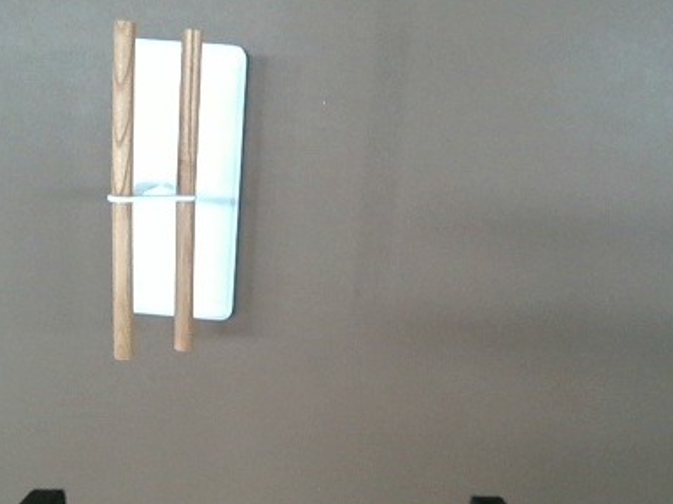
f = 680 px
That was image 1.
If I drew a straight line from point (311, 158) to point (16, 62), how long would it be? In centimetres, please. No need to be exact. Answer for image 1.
27 centimeters
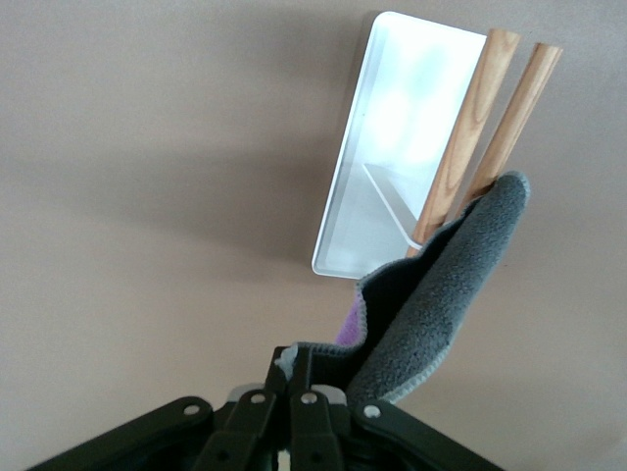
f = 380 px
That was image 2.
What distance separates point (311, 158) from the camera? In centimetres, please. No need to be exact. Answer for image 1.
60 centimeters
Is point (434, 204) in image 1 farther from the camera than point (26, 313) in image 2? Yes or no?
Yes
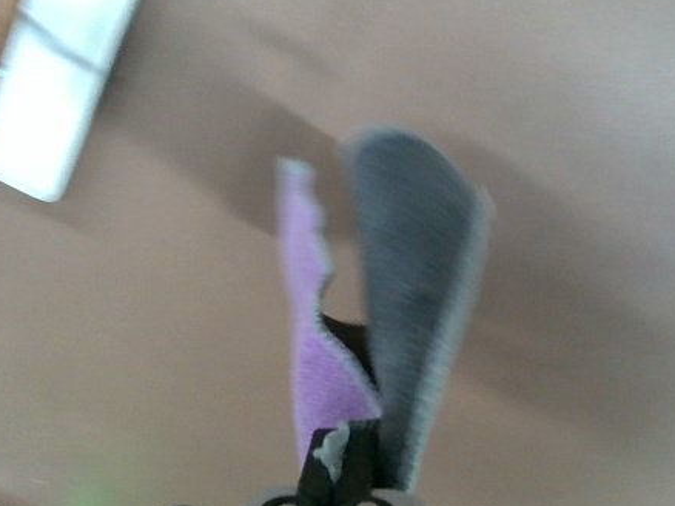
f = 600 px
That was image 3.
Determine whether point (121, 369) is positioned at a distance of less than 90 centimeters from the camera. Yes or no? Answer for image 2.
Yes
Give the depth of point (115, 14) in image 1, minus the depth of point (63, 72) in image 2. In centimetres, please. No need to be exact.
30 centimeters
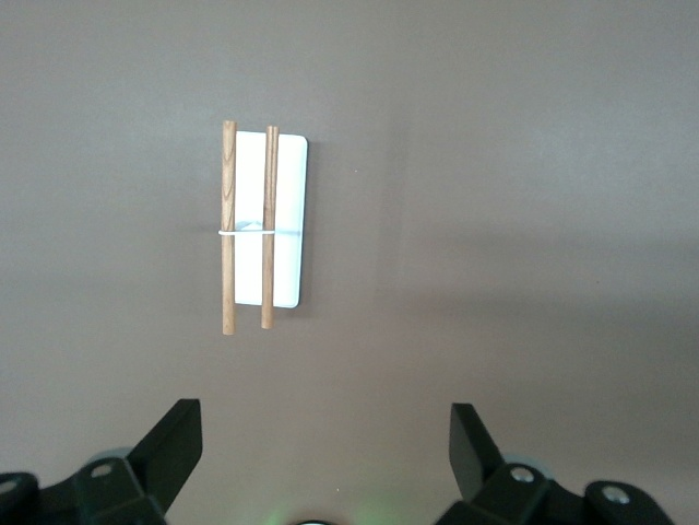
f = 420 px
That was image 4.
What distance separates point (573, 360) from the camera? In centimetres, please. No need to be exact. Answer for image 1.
63 centimeters
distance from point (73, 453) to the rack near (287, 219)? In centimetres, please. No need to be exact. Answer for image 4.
52 centimeters
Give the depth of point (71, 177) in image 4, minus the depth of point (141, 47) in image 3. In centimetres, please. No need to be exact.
19 centimeters
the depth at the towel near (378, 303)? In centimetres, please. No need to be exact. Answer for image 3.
18 centimeters
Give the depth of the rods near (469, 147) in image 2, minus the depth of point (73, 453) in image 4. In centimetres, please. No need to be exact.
-47 centimeters
